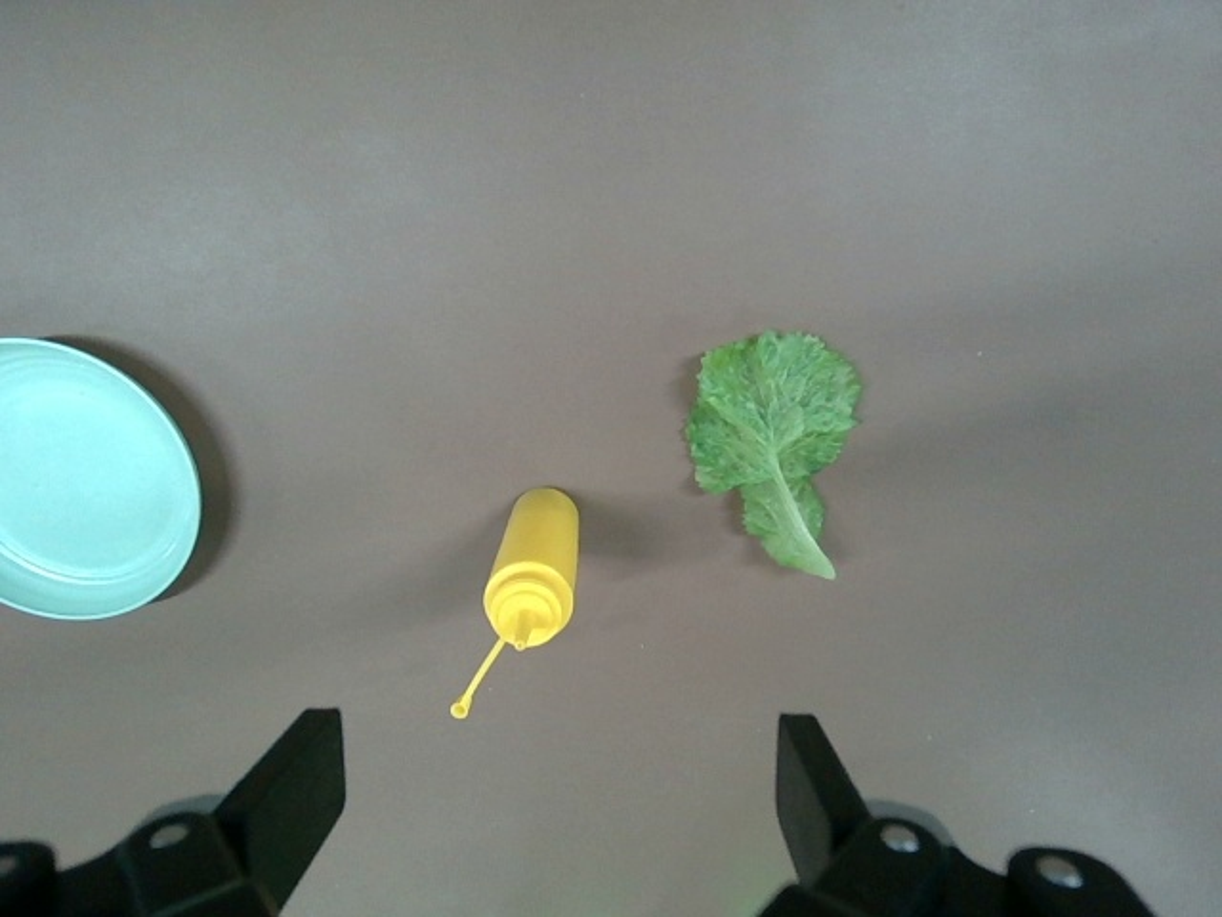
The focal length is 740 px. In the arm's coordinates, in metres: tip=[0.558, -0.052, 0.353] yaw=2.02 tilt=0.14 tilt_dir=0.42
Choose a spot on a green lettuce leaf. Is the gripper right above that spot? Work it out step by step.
Green lettuce leaf: pixel (770, 421)
Spot straight below the gripper: (596, 419)
Gap right in the picture: about 0.114 m
Gap up in the picture: about 0.003 m
Picture right, in the arm's axes = (cos(yaw), sin(yaw)) = (cos(2.02), sin(2.02)) = (-0.434, 0.901)
Picture up, in the arm's axes = (-sin(yaw), cos(yaw)) = (-0.901, -0.434)
Move = gap right * picture right + gap up * picture up = 0.114 * (-0.434, 0.901) + 0.003 * (-0.901, -0.434) = (-0.052, 0.101) m
Goal = tip + move = (0.558, -0.052) + (-0.052, 0.101) = (0.506, 0.049) m
Length of the move = sqrt((-0.052)^2 + 0.101^2) = 0.114 m
Lined up (within 0.02 m)? 0.114 >= 0.02, so no
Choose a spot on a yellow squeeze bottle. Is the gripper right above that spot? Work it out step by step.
Yellow squeeze bottle: pixel (527, 593)
Spot straight below the gripper: (596, 419)
Gap right in the picture: about -0.034 m
Gap up in the picture: about -0.062 m
Picture right, in the arm's axes = (cos(yaw), sin(yaw)) = (cos(2.02), sin(2.02)) = (-0.434, 0.901)
Picture up, in the arm's axes = (-sin(yaw), cos(yaw)) = (-0.901, -0.434)
Move = gap right * picture right + gap up * picture up = -0.034 * (-0.434, 0.901) + (-0.062) * (-0.901, -0.434) = (0.071, -0.004) m
Goal = tip + move = (0.558, -0.052) + (0.071, -0.004) = (0.629, -0.056) m
Length of the move = sqrt(0.071^2 + (-0.004)^2) = 0.071 m
Lined up (within 0.02 m)? 0.071 >= 0.02, so no
